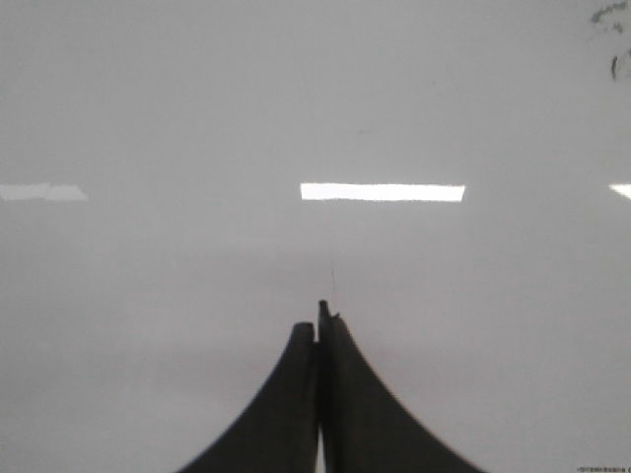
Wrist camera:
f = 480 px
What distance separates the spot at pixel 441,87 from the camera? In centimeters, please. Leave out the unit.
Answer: 31.4
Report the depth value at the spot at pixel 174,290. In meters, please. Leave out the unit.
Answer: 0.326
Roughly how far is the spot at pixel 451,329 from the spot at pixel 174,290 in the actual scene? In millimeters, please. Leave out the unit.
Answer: 184
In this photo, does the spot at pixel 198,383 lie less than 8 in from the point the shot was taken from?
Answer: Nope.
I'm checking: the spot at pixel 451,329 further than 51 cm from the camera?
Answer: Nope.
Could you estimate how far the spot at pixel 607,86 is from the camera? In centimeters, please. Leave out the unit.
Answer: 30.8
